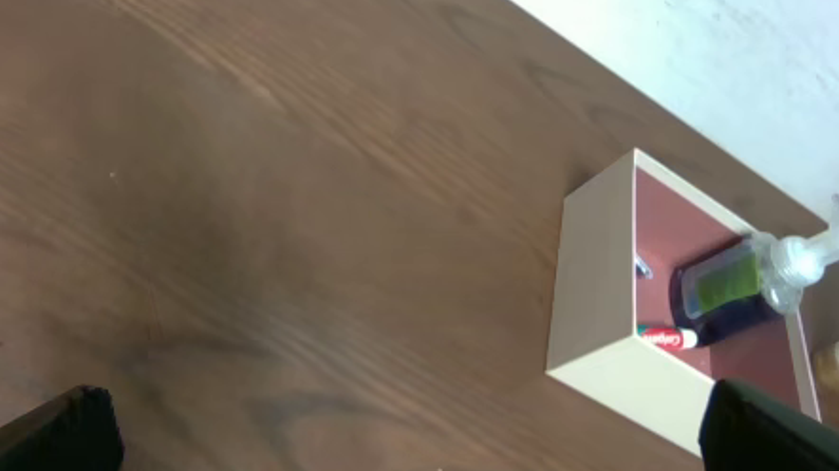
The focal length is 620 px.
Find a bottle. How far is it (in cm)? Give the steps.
Location: (739, 287)
Edge pixels: (750, 236), (784, 314)
Size in pixels = sqrt((784 - 750)^2 + (314 - 236)^2) = 85 px
Actual size: about 7.0 cm
Distance from the camera = focal length * actual size / size in pixels = 620 * 7.0 / 85 = 51.1 cm
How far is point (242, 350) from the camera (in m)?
0.372
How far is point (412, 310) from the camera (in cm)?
44.6
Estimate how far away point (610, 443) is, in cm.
47.4
